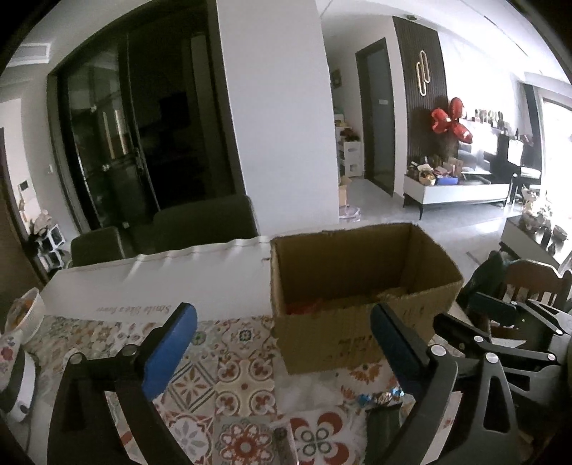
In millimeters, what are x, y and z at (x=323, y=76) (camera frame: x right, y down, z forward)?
(235, -977, 1006)

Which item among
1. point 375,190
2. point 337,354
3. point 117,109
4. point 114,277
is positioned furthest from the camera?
point 375,190

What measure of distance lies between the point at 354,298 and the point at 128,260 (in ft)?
2.370

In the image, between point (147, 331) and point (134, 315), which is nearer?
point (147, 331)

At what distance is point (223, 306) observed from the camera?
425 mm

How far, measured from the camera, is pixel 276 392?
10.33 inches

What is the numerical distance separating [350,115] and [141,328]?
13.094 feet

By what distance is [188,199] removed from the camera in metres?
1.505

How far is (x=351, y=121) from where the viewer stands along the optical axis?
3252 millimetres

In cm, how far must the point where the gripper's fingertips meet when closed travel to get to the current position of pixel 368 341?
17.0

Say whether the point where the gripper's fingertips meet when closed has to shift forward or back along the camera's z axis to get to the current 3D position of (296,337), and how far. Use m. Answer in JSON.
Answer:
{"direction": "forward", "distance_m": 0.090}

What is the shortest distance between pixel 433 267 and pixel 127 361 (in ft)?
1.134

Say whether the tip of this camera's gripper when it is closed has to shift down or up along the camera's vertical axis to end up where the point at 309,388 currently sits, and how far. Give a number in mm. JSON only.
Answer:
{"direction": "down", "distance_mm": 173}

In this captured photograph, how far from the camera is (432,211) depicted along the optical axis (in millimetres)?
2148

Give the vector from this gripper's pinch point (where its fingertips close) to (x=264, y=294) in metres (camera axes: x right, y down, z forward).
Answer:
(-0.039, 0.071, 0.311)

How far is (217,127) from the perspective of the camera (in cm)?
120.2

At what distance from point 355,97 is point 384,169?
132.0cm

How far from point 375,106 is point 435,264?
320.8 cm

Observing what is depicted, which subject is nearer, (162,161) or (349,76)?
(162,161)

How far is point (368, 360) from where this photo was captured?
0.273 meters

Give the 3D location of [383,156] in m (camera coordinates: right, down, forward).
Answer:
(1.416, -1.221, 2.704)

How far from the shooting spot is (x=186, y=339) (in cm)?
9.8

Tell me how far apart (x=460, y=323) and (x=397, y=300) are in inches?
3.60

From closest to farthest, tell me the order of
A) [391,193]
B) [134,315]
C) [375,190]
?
[134,315] → [391,193] → [375,190]

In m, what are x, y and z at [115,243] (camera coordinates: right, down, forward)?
(-0.623, 0.000, 0.644)

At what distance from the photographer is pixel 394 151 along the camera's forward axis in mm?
2379

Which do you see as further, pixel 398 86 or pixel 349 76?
pixel 349 76
